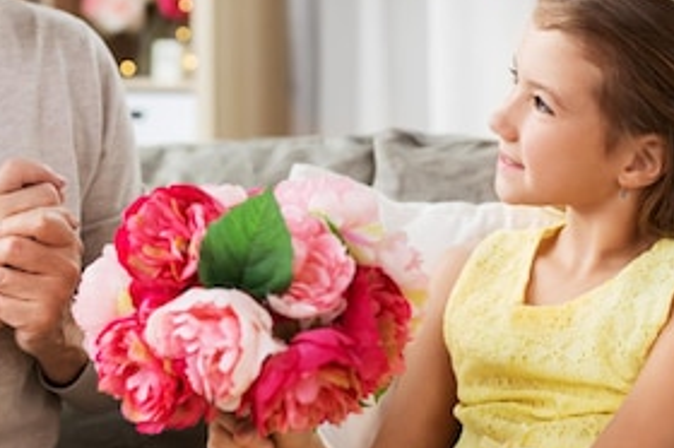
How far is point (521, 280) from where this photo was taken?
5.86 feet

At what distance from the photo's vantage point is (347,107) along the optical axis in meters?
4.30

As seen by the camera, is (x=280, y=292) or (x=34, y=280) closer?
(x=280, y=292)

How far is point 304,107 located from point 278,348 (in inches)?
120

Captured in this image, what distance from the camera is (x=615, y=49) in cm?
167

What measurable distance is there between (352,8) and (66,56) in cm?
244

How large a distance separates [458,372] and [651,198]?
0.25 m

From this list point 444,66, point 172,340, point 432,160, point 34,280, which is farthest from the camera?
point 444,66

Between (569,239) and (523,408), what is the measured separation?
7.2 inches

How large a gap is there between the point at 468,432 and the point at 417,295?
0.33 metres

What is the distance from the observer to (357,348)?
4.45ft

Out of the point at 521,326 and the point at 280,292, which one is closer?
the point at 280,292

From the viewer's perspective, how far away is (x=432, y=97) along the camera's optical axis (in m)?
4.07

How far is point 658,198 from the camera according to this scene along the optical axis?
172cm

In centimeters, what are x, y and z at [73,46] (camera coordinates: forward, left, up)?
(188, 28, 19)

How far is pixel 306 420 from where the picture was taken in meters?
1.34

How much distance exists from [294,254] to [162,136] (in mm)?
2803

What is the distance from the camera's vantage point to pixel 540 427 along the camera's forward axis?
172 cm

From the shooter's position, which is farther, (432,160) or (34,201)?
(432,160)

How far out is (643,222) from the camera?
1.73m

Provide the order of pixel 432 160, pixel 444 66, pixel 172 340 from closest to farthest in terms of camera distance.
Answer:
pixel 172 340 < pixel 432 160 < pixel 444 66

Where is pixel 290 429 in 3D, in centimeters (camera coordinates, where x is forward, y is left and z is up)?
(135, 4, -15)

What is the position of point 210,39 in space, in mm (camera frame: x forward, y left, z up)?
(3998, 283, 413)
